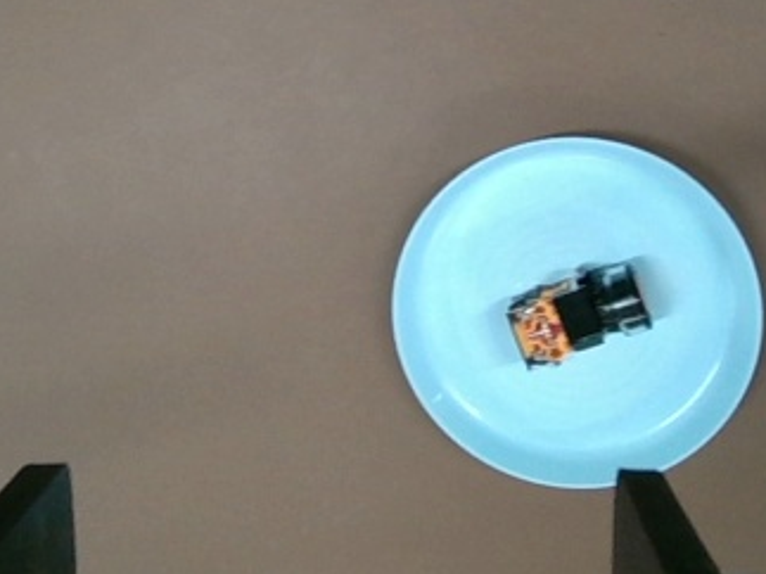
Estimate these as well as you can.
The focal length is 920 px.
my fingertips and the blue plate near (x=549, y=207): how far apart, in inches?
12.8
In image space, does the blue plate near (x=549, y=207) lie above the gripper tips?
yes
